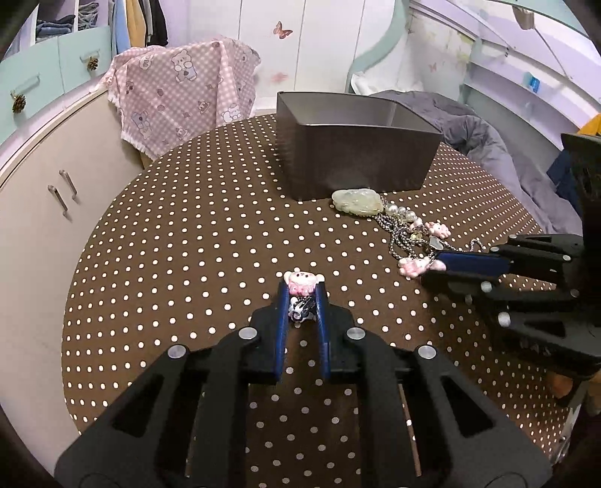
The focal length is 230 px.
Next, the distance between the surface at column 308, row 373 and the surface at column 453, row 332. [inches] Answer in a sentence.
The vector from the surface at column 308, row 373 to the surface at column 453, row 332 has a length of 3.9 in.

What depth does the camera see the surface at column 158, row 115 at, in inches? Answer in a sentence.
Relative to the camera, the surface at column 158, row 115 sits at a depth of 27.4 in.

How much distance separates the camera from the surface at column 453, row 332, in inches? Answer in a sentence.
Looking through the camera, the surface at column 453, row 332 is about 4.7 in away.

